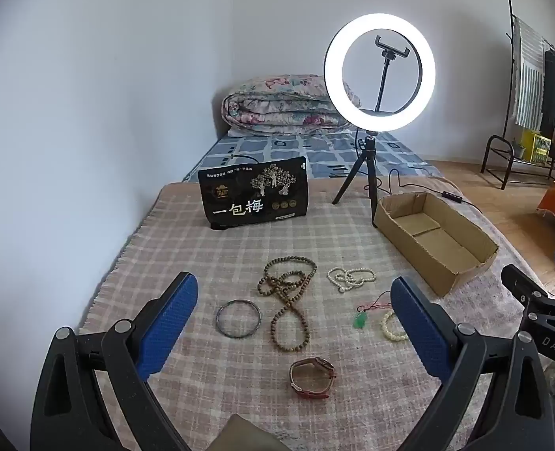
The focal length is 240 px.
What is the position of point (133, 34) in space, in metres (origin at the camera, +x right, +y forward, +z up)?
(-0.385, 0.396, 0.477)

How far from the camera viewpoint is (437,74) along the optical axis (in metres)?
1.32

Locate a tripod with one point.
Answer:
(379, 77)

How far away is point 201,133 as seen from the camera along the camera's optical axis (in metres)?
1.01

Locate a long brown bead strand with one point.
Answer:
(288,294)

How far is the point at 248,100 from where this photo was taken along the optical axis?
44.36 inches

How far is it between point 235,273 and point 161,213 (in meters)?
0.32

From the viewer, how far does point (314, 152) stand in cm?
99.8

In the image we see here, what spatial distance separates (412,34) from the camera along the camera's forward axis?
0.31m

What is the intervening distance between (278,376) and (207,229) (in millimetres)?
370

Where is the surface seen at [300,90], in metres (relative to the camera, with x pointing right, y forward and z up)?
(0.111, 1.088, 0.674)

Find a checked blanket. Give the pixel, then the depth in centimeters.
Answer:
[220,258], 46.8 centimeters

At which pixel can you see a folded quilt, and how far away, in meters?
(283, 104), 1.158 meters

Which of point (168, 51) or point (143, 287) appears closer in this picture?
point (143, 287)

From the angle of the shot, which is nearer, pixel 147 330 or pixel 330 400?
pixel 147 330

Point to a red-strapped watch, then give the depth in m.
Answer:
(313, 378), 0.271 m

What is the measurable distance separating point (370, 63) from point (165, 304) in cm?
188.6

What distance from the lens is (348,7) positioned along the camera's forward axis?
1.12 meters

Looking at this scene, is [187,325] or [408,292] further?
[187,325]

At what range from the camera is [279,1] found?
1.14 meters

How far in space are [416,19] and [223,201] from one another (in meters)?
1.94

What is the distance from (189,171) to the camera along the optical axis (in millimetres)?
912

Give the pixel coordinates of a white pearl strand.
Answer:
(350, 277)
